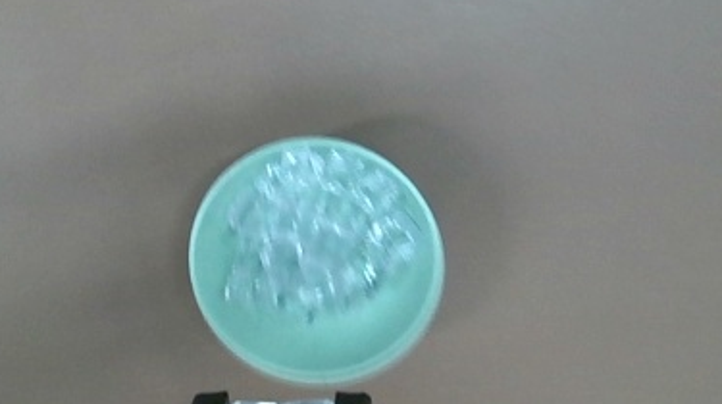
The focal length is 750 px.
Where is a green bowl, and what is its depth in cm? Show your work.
Location: (214, 258)
Edges: (189, 261), (443, 261)
Apparent span = 443 - 189 = 254 px
Real span: about 13.7 cm
Distance = focal length * real span / apparent span = 750 * 13.7 / 254 = 40.5 cm
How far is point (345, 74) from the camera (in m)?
0.427
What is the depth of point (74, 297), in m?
0.462
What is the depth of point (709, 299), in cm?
43.8
